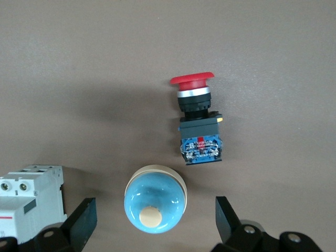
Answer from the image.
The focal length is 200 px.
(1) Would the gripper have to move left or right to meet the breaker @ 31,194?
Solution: Relative to the gripper, the breaker @ 31,194 is on the left.
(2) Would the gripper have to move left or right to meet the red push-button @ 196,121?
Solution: Relative to the gripper, the red push-button @ 196,121 is on the right.
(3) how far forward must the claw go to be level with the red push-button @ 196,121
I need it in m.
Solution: Along where the gripper points, the separation between its tips and the red push-button @ 196,121 is 0.016 m.
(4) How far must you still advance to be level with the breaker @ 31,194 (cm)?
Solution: In the gripper's forward direction, the gap from the tips to the breaker @ 31,194 measures 1.5 cm.
